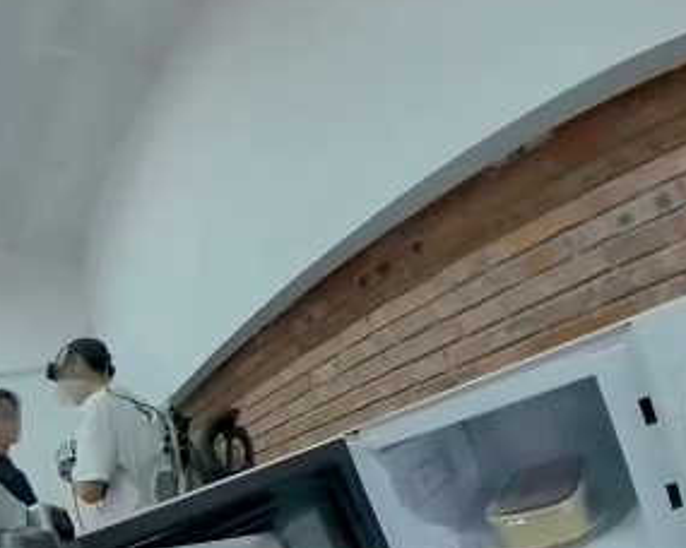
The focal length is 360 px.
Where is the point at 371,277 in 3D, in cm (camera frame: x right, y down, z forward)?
(7.6, 0.8, 100.0)

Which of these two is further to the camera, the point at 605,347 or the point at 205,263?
the point at 205,263

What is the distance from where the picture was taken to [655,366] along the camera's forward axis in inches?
7.26

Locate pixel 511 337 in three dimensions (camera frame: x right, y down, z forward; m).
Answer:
(0.355, 0.125, 0.710)

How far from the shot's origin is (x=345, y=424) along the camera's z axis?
1041 millimetres

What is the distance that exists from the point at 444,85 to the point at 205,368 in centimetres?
126.0

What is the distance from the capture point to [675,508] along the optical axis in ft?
0.55

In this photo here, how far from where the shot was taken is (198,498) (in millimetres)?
294

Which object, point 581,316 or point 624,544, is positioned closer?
point 624,544

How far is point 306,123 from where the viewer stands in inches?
39.61

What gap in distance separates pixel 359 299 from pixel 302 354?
1.007ft

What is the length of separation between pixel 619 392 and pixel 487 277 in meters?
0.56

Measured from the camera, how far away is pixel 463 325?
0.80 m

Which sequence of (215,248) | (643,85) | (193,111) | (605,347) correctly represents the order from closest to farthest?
(605,347)
(643,85)
(215,248)
(193,111)

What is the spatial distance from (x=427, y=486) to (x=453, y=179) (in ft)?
2.04

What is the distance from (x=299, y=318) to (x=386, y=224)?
0.47 meters

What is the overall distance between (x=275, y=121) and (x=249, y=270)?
43.3 cm

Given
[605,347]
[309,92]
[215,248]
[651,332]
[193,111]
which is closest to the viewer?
[651,332]

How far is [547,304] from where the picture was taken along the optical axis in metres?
0.66

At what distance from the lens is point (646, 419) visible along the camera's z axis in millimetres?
202

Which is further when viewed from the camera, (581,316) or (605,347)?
(581,316)

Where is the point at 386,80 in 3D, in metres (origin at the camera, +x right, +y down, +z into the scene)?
(0.080, -0.449, 0.843)

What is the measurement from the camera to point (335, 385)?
1.07 meters
